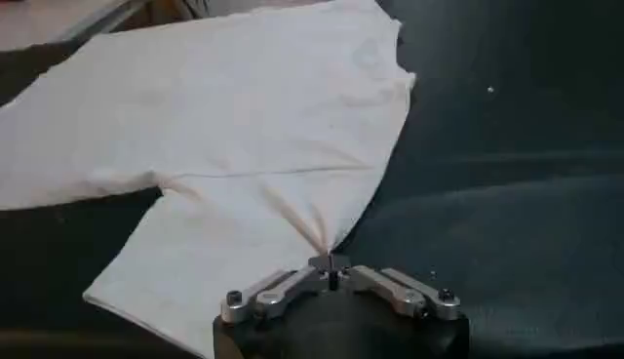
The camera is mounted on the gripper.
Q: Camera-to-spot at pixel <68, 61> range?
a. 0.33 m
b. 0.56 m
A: b. 0.56 m
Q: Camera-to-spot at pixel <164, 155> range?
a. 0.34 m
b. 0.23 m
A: a. 0.34 m
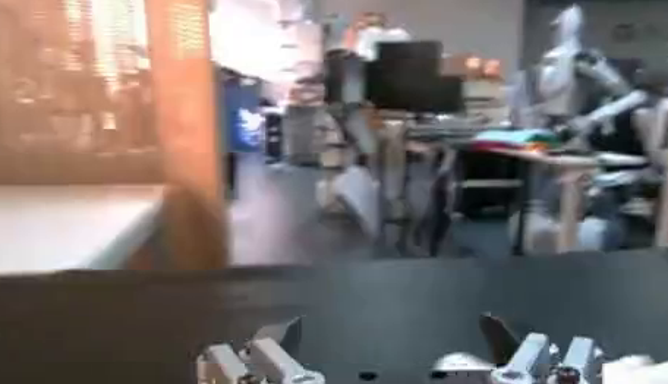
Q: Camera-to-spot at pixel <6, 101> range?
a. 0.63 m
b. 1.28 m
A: b. 1.28 m
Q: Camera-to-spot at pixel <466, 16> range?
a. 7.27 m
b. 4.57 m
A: a. 7.27 m
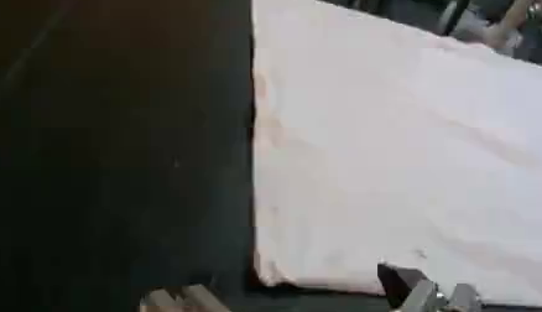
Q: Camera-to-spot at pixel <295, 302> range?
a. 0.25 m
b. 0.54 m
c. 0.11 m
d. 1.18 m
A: a. 0.25 m
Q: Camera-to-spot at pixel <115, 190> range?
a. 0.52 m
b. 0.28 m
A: b. 0.28 m
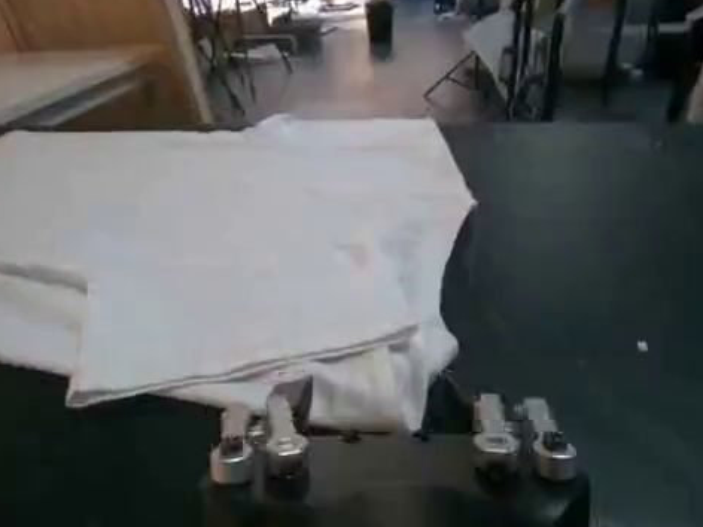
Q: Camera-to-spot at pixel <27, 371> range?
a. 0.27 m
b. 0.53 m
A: a. 0.27 m
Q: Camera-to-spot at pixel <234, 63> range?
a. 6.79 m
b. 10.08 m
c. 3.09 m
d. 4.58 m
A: d. 4.58 m
